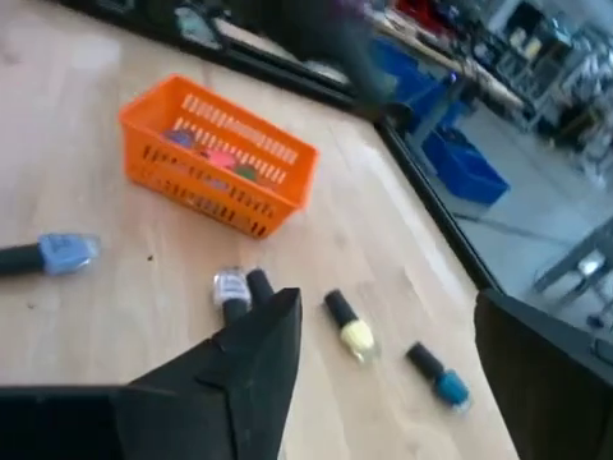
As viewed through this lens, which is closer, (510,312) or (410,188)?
(510,312)

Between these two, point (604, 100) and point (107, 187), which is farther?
point (604, 100)

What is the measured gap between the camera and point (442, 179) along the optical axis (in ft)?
10.13

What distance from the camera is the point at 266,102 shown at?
1.911 feet

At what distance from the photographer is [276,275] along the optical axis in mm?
349

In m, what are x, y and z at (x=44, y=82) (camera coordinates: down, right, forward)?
(-0.130, -0.230, 0.389)

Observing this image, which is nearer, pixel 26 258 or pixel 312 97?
pixel 26 258

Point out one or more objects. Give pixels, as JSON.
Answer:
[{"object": "orange mesh basket", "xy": [219, 156]}]

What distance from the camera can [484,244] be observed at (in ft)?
8.79

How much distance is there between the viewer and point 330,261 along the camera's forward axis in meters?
0.39

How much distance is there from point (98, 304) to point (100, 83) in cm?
26.3

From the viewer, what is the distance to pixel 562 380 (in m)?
0.07

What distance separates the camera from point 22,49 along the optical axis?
0.41 meters

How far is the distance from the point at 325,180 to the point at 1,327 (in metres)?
0.35

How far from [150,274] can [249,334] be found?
0.777 feet

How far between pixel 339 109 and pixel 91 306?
534 millimetres

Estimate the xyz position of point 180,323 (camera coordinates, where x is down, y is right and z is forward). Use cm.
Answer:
(6.1, -8.0, 27.7)

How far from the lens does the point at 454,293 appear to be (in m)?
0.46
